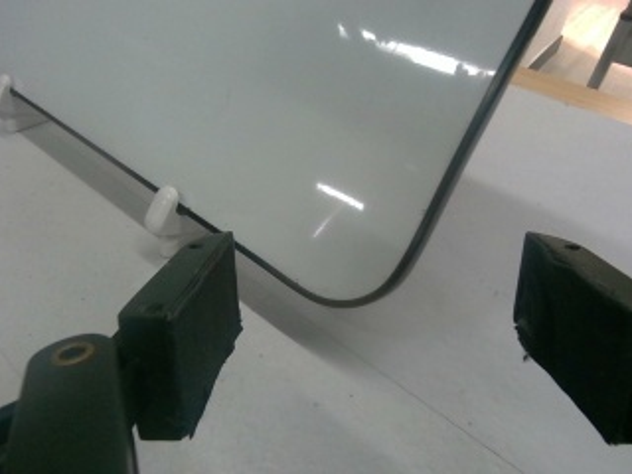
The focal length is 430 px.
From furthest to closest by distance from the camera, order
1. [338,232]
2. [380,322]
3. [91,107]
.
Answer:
[91,107] → [380,322] → [338,232]

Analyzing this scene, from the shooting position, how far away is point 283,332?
18.8 centimetres

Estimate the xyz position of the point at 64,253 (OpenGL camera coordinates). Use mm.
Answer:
(-125, -8, -219)

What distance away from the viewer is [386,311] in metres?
0.20

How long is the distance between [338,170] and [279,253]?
1.64 inches

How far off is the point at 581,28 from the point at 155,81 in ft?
8.27

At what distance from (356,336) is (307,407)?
0.04 metres

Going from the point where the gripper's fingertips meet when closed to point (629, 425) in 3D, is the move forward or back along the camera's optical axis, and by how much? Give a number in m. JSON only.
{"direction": "back", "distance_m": 0.044}

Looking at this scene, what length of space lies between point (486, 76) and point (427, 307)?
0.10 metres

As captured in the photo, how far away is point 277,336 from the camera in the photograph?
187mm

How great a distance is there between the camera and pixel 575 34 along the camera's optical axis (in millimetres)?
2005

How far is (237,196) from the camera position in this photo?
18.8 centimetres

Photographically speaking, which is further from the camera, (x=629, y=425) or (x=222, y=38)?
(x=222, y=38)

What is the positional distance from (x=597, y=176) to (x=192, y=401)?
0.29 meters

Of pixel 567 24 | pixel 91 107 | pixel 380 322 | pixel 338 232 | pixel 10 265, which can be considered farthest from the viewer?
pixel 567 24

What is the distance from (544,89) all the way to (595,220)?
0.675 feet

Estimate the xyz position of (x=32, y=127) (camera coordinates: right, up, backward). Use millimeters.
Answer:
(-191, 74, -299)

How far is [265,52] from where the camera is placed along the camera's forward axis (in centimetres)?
18.4

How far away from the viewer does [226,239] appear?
0.10 m

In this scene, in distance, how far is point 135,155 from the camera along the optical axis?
22.1 cm

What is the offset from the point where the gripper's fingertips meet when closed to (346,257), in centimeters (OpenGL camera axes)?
(-0.3, -0.1, -5.1)

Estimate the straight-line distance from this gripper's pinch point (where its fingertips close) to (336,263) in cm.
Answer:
5.4

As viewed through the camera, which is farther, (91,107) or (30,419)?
(91,107)

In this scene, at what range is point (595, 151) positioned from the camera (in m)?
0.29

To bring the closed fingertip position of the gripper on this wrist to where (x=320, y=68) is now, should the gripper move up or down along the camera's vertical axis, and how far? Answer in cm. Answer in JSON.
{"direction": "up", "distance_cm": 7.3}

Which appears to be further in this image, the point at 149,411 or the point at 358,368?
the point at 358,368

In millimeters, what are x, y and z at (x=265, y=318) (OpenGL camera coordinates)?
(-22, -37, -194)
